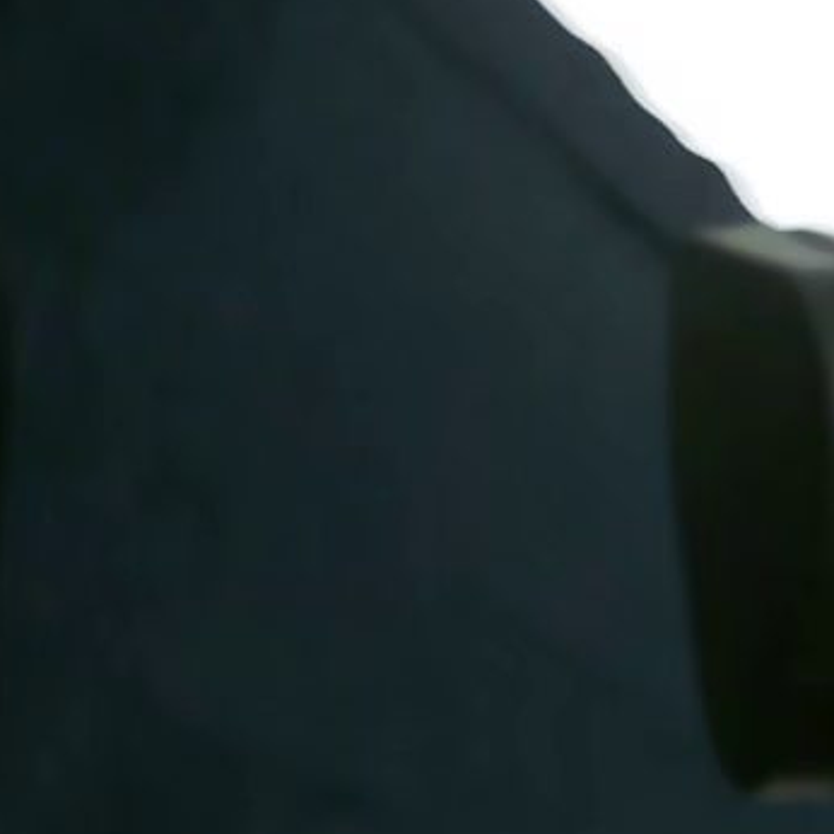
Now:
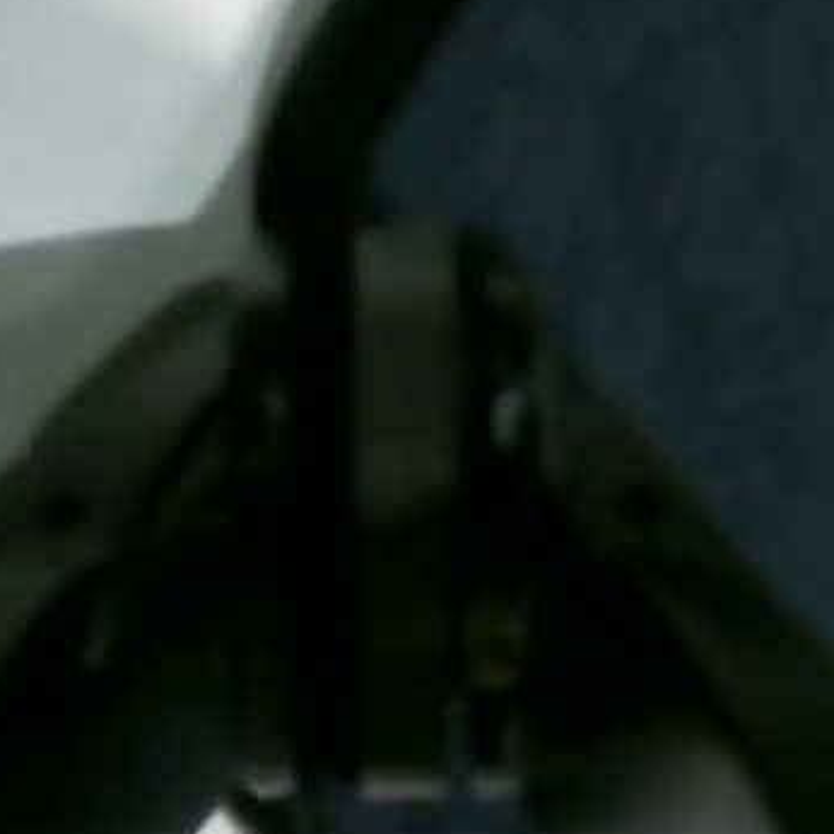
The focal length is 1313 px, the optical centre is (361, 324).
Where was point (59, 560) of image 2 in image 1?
on the gripper
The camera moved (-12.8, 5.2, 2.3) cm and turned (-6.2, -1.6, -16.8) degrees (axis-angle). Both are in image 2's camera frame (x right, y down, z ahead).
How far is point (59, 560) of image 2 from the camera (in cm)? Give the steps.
Match in image 1: it moves with the camera, so can't triangulate
Estimated depth ≈ 7.8 cm
